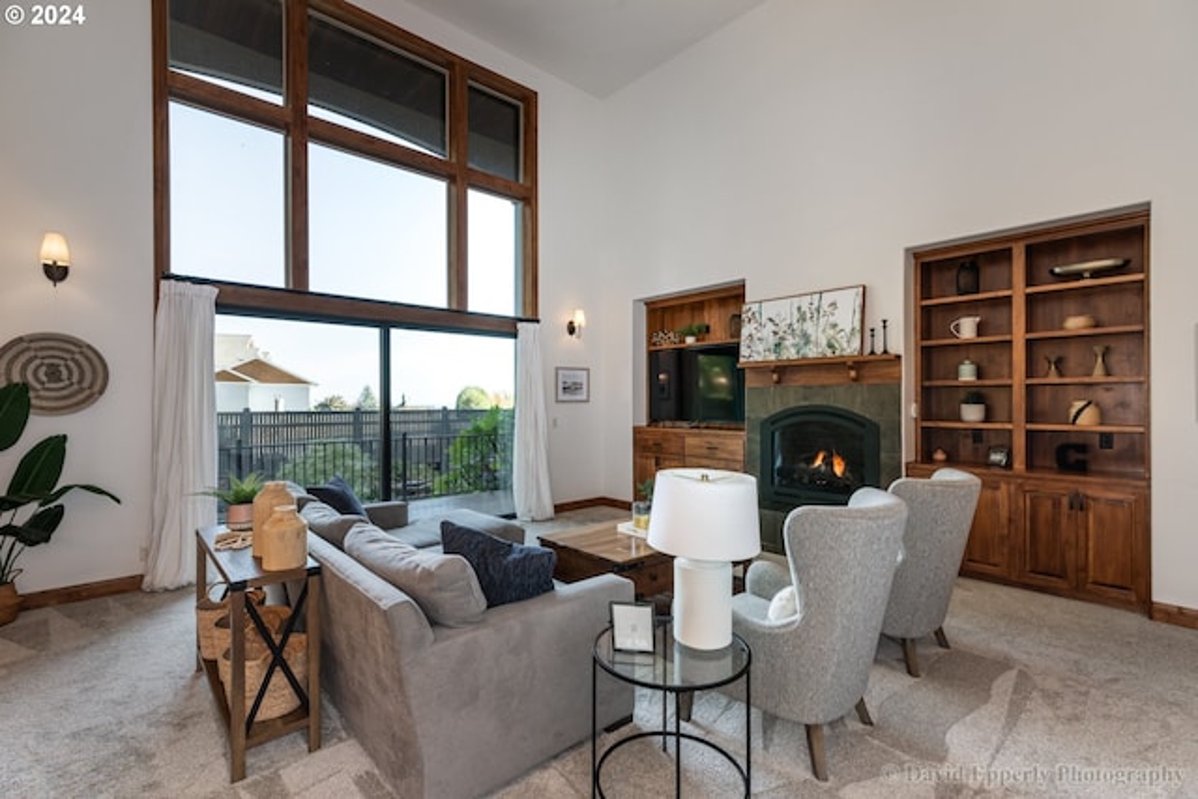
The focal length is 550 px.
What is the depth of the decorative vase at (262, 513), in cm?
242.0
